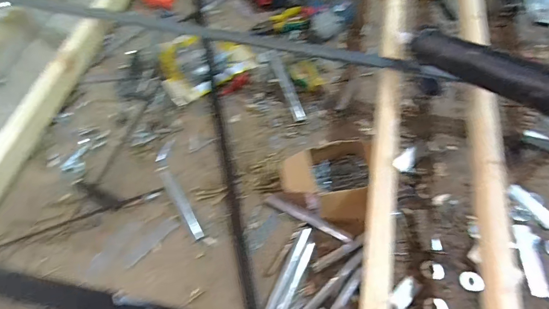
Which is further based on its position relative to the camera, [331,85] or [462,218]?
[331,85]

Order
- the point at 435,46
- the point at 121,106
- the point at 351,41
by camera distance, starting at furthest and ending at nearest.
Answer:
the point at 351,41, the point at 121,106, the point at 435,46

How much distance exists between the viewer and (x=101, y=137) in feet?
2.21

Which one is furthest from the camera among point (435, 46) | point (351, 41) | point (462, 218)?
point (351, 41)

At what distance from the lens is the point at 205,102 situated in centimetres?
70.5

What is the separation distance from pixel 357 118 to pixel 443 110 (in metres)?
0.19

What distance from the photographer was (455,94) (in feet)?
2.35

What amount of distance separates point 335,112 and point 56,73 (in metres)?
0.51

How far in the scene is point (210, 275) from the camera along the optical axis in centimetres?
55.1

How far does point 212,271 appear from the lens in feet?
1.82

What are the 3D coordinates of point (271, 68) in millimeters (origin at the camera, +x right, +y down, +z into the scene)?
(-6, -192, 765)

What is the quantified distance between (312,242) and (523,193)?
1.344ft

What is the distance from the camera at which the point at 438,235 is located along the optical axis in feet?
1.96

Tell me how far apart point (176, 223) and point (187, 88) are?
29.1 cm

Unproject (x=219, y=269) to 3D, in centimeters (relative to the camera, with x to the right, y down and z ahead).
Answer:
(-9.0, 18.9, 55.7)

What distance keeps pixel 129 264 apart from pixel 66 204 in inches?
6.78

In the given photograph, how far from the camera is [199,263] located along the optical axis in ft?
1.83

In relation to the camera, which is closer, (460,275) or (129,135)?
(460,275)

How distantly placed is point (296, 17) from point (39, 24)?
0.58m

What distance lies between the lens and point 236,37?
0.76 metres

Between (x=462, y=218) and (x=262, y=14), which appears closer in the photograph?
(x=462, y=218)

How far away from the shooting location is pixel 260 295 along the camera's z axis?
1.761ft

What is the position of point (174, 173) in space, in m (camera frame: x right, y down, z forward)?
(-0.184, 0.034, 0.625)
